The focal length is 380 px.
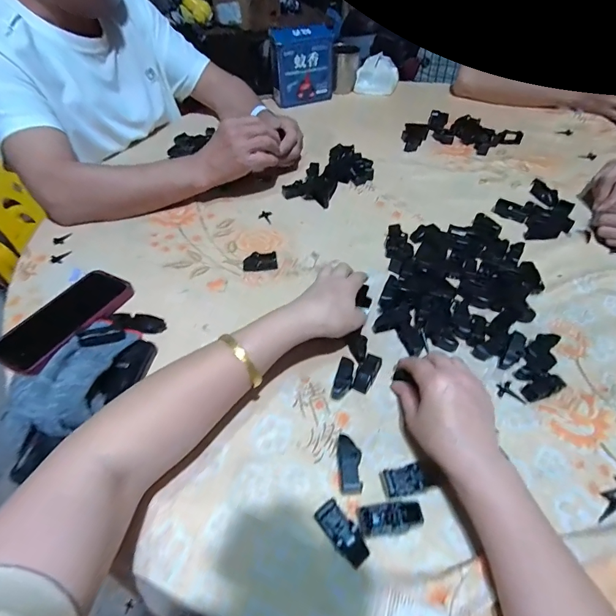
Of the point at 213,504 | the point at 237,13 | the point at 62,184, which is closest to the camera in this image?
the point at 213,504

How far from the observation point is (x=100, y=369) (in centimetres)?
38.0

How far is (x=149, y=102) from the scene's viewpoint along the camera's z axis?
85.0cm

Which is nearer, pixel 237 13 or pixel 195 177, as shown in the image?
pixel 195 177

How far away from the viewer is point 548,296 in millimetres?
484

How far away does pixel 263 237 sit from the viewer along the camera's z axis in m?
0.585

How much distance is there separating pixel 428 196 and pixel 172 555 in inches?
24.01

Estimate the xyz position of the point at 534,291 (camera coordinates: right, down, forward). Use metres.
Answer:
(0.293, -0.022, 0.487)

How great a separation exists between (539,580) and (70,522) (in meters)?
0.306

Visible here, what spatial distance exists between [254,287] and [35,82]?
54.0 cm

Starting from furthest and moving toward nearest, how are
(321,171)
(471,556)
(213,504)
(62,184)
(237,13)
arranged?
(237,13) → (321,171) → (62,184) → (213,504) → (471,556)

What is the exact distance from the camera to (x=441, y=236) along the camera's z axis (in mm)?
551

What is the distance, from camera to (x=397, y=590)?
0.919 feet

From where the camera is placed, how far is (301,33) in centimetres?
86.8

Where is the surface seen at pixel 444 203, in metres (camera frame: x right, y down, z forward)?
(0.227, -0.173, 0.626)

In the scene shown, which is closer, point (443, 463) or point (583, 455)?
point (443, 463)

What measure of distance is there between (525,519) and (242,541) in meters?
0.218

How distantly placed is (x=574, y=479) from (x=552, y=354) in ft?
0.443

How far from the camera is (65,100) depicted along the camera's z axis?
69.3 centimetres

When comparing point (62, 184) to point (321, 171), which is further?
point (321, 171)

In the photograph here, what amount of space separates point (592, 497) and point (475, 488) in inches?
5.05

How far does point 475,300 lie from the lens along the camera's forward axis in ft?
1.576

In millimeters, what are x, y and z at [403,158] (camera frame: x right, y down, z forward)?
(187, -293, 742)
